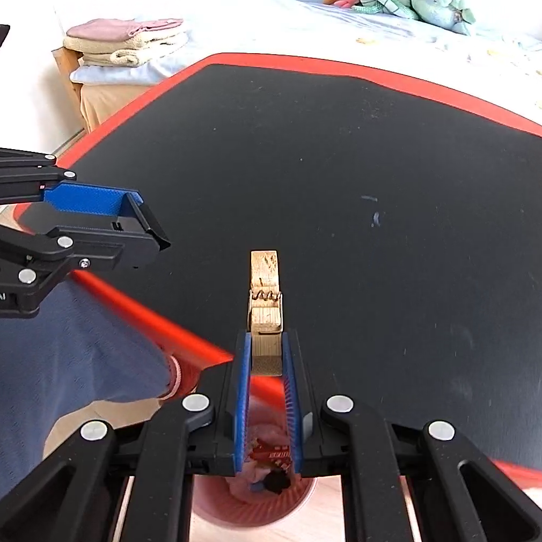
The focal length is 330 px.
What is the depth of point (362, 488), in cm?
4.7
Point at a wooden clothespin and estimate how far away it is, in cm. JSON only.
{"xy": [264, 295], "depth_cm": 13.5}
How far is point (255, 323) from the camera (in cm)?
12.8
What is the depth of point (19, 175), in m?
0.139
